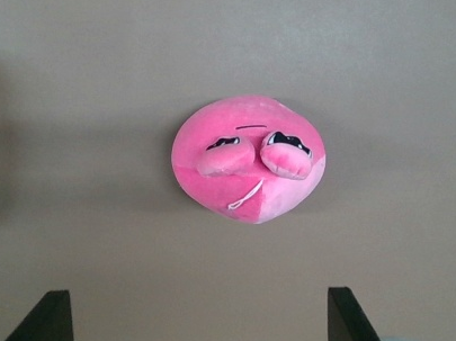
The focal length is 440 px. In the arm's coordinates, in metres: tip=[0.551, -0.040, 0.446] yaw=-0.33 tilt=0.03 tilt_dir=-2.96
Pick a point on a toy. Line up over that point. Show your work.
Toy: pixel (247, 155)
Where the gripper would land: (222, 163)
Gap right in the picture ≈ 0.024 m
Gap up in the picture ≈ 0.007 m
Picture right, in the arm's axes = (cos(yaw), sin(yaw)) = (cos(-0.33), sin(-0.33)) = (0.946, -0.324)
Picture up, in the arm's axes = (-sin(yaw), cos(yaw)) = (0.324, 0.946)
Move = gap right × picture right + gap up × picture up = 0.024 × (0.946, -0.324) + 0.007 × (0.324, 0.946) = (0.025, -0.001) m
New position = tip + move = (0.551, -0.040) + (0.025, -0.001) = (0.576, -0.041) m
Length of the move = √(0.025² + (-0.001)²) = 0.025 m
Already lined up (within 0.02 m)? 0.025 ≥ 0.02, so no
